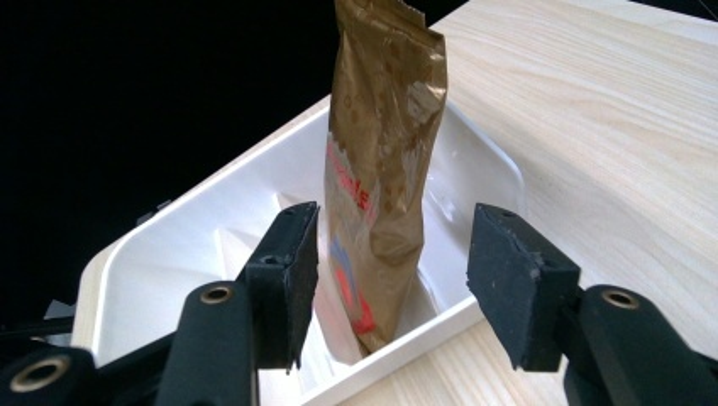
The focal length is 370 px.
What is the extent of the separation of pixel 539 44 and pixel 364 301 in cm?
28.7

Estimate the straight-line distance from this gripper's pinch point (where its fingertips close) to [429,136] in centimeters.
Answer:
3.5

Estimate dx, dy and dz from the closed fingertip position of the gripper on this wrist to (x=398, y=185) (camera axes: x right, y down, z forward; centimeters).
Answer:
(0.7, -1.3, 3.3)

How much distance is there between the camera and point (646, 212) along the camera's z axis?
0.214m

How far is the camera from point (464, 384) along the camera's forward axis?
20.1 cm

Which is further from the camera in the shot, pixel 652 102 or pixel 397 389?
pixel 652 102

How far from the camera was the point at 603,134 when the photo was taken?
254 millimetres

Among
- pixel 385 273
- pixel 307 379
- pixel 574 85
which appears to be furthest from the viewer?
pixel 574 85

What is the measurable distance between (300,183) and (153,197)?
0.894 m

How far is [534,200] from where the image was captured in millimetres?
247

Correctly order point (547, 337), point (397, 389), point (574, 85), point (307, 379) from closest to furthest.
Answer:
point (547, 337) < point (397, 389) < point (307, 379) < point (574, 85)

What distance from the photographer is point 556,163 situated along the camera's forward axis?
0.256 m

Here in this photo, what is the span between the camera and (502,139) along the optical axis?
11.31 inches

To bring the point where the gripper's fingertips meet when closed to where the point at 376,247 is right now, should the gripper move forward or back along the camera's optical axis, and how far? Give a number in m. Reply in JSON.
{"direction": "forward", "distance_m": 0.056}

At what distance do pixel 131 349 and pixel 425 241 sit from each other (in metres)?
0.196

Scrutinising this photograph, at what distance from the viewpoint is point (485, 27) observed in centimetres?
37.8

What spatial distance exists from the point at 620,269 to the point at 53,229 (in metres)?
1.256

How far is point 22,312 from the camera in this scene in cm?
117.8

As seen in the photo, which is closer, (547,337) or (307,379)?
(547,337)

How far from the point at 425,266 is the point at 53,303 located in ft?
4.714

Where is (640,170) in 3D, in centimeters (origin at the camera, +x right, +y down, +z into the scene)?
(17.7, -2.1, 22.9)

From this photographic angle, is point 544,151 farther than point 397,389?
Yes

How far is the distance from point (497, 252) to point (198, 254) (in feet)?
0.798

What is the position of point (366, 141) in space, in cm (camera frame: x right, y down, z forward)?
(0.4, -2.7, 16.1)

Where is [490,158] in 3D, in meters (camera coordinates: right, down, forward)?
(0.064, -0.022, 0.180)

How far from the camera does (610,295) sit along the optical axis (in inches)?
2.60

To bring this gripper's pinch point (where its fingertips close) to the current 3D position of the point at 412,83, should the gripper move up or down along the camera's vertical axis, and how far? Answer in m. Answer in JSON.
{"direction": "up", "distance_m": 0.044}
